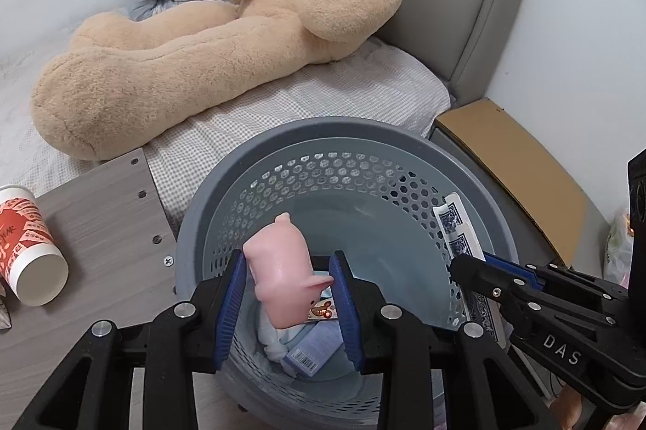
<question>What does the pink rubber pig at (286,284) measure lengthwise in cm?</question>
<answer>4 centimetres</answer>
<question>For a 4 centimetres opening, is the pink rubber pig at (286,284) narrow enough?</question>
<answer>yes</answer>
<question>Tell me the distance from the camera to the paper at (460,237). (Unit: cm)</question>
<answer>15 centimetres</answer>
<question>What's the depth of the pink rubber pig at (286,284) in this frame in cm?</question>
<answer>11 centimetres</answer>
